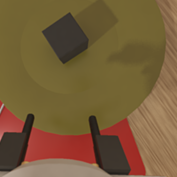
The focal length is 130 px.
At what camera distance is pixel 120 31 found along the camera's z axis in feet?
0.65

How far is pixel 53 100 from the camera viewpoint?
192 millimetres

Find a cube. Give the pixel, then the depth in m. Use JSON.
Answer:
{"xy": [66, 38], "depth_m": 0.153}

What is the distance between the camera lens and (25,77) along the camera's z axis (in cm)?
19.0

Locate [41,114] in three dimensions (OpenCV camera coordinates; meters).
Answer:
(-0.068, 0.037, 0.186)

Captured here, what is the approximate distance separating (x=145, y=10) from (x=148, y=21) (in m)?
0.01

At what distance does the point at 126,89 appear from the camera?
0.630 ft

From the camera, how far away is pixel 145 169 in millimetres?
209

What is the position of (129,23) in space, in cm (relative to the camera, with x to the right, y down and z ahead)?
(5.6, -9.2, 19.3)

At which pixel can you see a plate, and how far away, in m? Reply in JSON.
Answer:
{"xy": [94, 72], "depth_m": 0.198}

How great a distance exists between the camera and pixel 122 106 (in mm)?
190

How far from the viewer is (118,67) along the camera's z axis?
19.7cm

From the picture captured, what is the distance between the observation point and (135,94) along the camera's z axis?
0.625 feet
